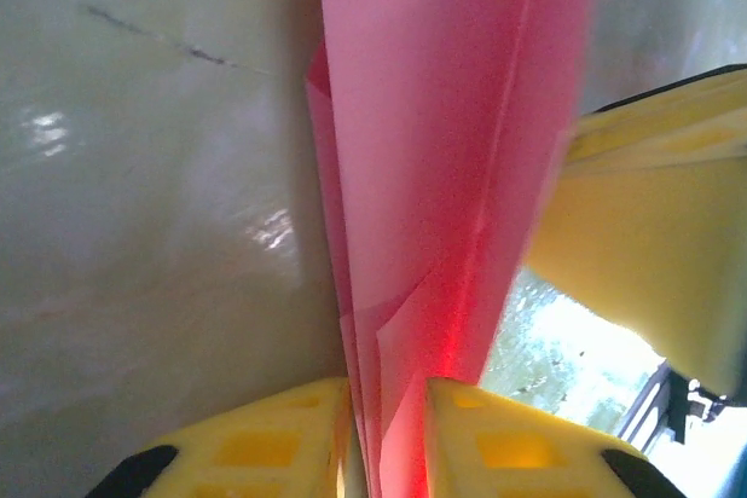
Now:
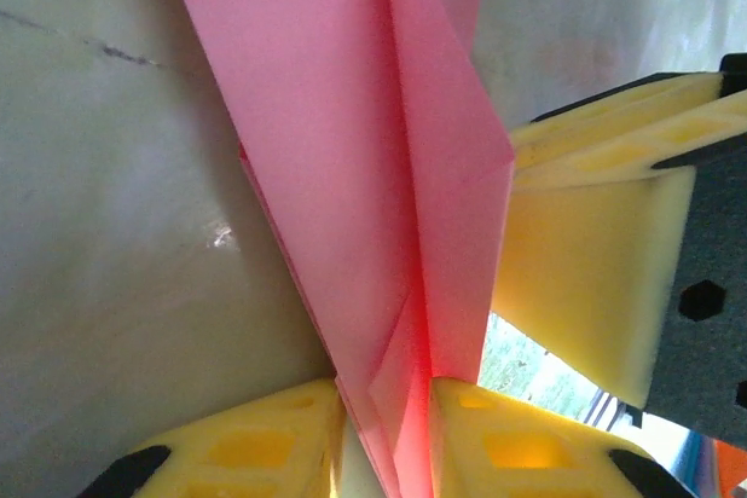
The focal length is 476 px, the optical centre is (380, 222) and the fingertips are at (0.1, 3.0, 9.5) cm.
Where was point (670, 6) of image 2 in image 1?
[714, 12]
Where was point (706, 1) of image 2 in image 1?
out of view
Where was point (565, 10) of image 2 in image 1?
[602, 17]
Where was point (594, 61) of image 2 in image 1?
[632, 66]
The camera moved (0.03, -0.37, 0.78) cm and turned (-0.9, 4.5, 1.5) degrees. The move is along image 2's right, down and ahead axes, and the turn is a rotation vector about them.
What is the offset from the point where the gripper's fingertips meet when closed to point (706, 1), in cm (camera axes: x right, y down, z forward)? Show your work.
In image 1: out of view, so can't triangulate
Depth by eye ≈ 22.9 cm
Right of the camera ≈ 15.9 cm
Down from the camera ≈ -10.7 cm
Offset = (right, down, depth) − fingertips = (15.9, -10.7, 22.9) − (0.1, 3.0, 9.5) = (15.8, -13.7, 13.4) cm
Would closing now pinch that exact spot? no
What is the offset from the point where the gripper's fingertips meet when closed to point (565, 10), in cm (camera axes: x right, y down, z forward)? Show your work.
In image 1: (602, 17)
Lens distortion: small, but the parallax is too slight for a reliable depth
Depth by eye ≈ 13.0 cm
Right of the camera = (x − centre x) × depth / focal length = (565 − 380) × 13.0 / 476 = 5.1 cm
Down from the camera = (y − centre y) × depth / focal length = (10 − 222) × 13.0 / 476 = -5.8 cm
Offset = (right, down, depth) − fingertips = (5.1, -5.8, 13.0) − (0.1, 3.0, 9.5) = (5.0, -8.8, 3.5) cm
Would closing now pinch that exact spot? no
